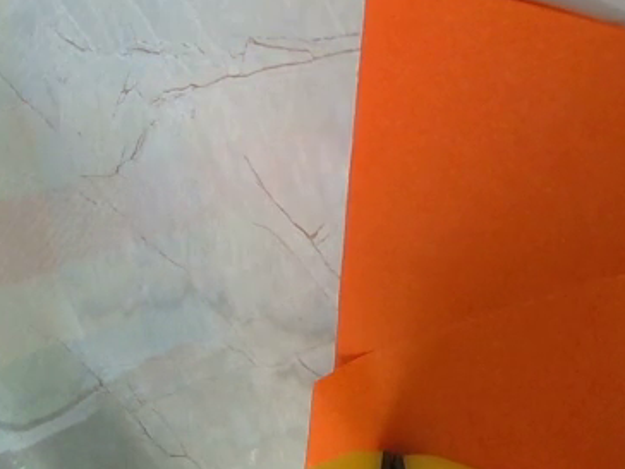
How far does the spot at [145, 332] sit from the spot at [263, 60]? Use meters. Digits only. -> 0.078
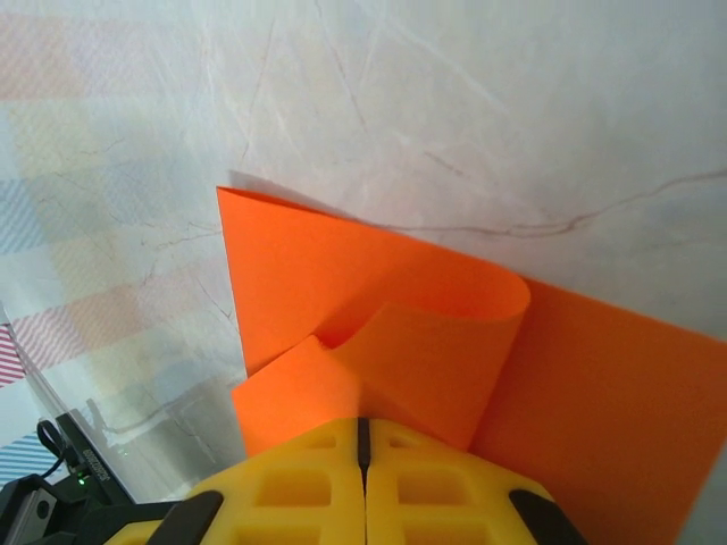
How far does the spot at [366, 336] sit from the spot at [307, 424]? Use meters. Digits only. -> 0.039
